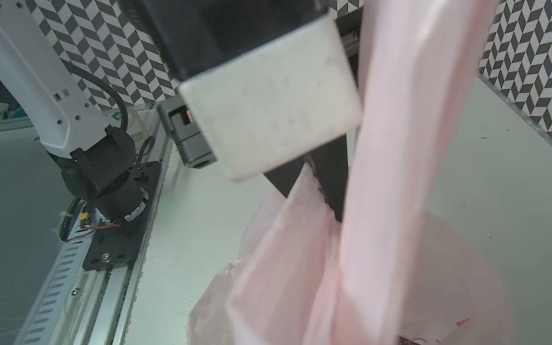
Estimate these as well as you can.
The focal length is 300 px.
Q: what's the real distance point (492,103) to point (10,188)
Measure in centimetres.
A: 97.9
Q: Nearer to camera: point (94,166), or point (492,103)?
A: point (94,166)
Q: I want to know how far point (186,300) is from the camera. Measure in centimetres.
A: 42.7
Q: Give the depth of point (10,188) relative to the camera. Measure in centimetres.
A: 63.1
Q: In terms of distance to the camera, which is greater: point (228,170) or point (165,117)?
A: point (165,117)
Q: Measure point (228,170) to point (186,300), straight line. Measure in centimetres.
A: 41.1
Q: Depth to point (29,191), please. Measure in centimetres.
A: 61.6
Q: Q: distance between point (94,166) and point (165,117) in centimetres?
A: 37.7
